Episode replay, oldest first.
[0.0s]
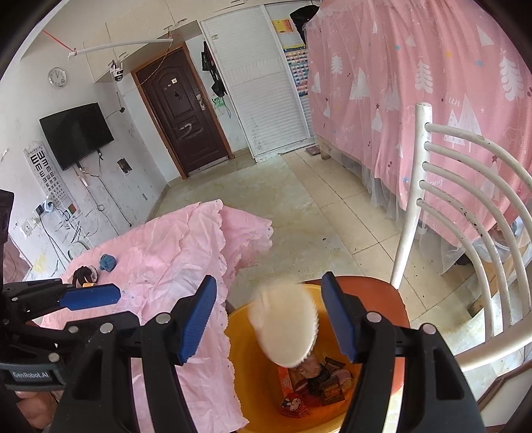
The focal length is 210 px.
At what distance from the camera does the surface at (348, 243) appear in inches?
44.7 inches.

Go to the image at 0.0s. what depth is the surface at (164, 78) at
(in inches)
82.0 inches.

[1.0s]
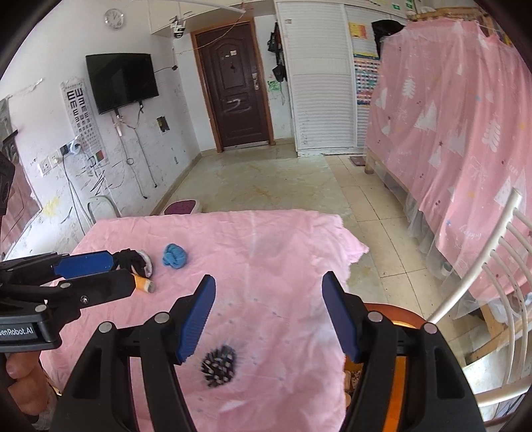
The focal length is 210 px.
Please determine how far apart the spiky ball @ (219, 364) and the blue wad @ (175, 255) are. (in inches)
6.1 inches.

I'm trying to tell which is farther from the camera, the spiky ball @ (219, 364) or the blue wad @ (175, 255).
The blue wad.

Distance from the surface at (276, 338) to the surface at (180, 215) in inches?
11.4 inches.

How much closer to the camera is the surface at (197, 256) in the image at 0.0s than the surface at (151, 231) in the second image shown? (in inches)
3.4 inches.

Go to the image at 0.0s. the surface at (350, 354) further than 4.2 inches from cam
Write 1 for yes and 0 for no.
0

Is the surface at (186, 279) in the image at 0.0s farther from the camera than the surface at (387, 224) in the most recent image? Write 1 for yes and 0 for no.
0

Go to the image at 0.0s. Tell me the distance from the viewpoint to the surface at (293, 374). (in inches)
14.3 inches.

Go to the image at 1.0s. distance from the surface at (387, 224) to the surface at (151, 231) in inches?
57.7 inches.

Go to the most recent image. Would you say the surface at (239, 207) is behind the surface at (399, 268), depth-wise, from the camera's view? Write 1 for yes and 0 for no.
1

